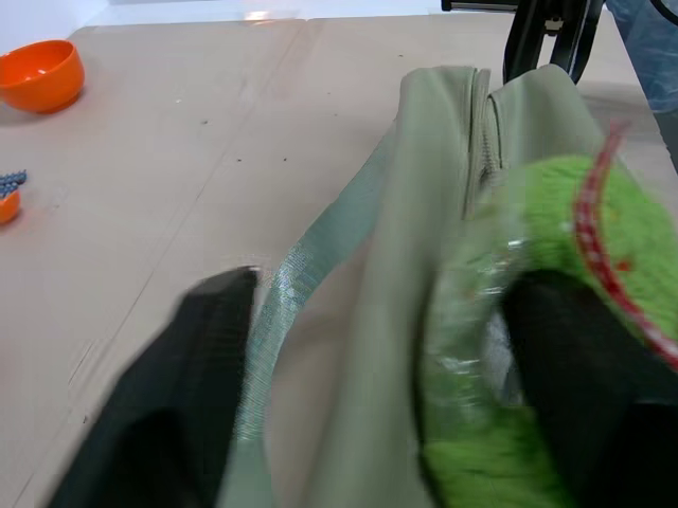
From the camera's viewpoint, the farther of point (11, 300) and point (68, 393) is point (11, 300).
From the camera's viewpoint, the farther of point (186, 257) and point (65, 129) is point (65, 129).
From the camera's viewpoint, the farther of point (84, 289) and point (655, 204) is point (84, 289).
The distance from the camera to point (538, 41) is 7.5 in.
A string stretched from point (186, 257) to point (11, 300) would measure 5.4 in.
